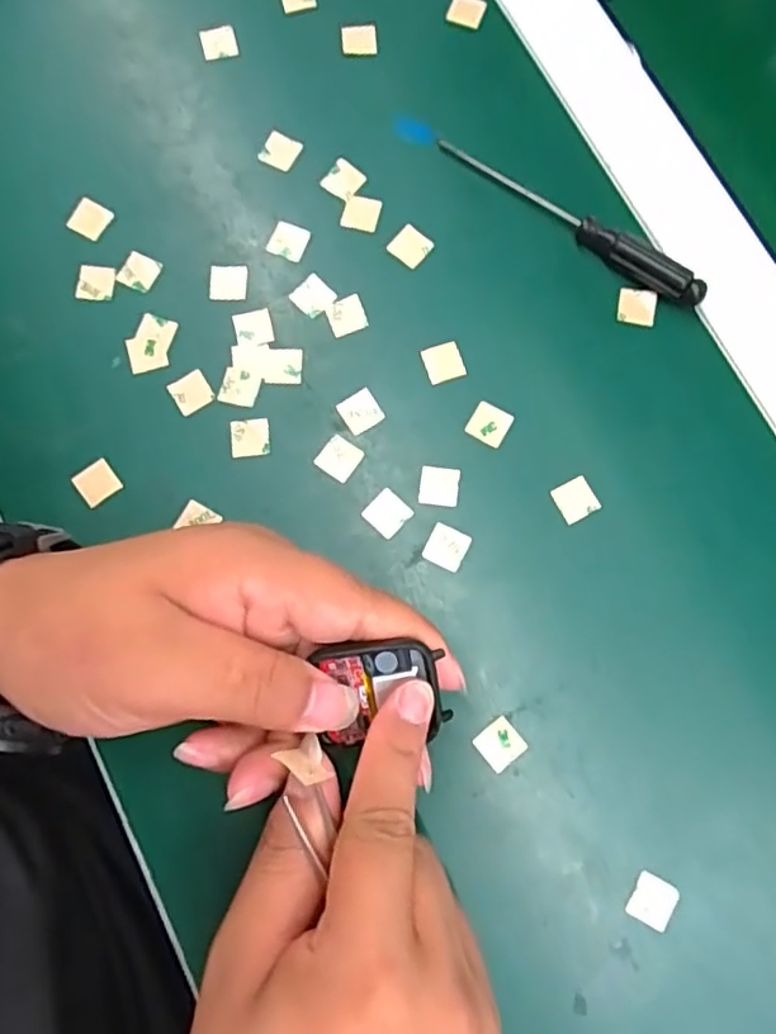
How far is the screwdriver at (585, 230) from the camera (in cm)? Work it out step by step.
Edge pixels: (443, 140), (697, 306)
Actual size across the line of sight: about 13.0 cm
Size in pixels = sqrt((697 - 443)^2 + (306 - 140)^2) = 303 px
Focal length: about 720 px
Depth = focal length * actual size / size in pixels = 720 * 13.0 / 303 = 30.9 cm
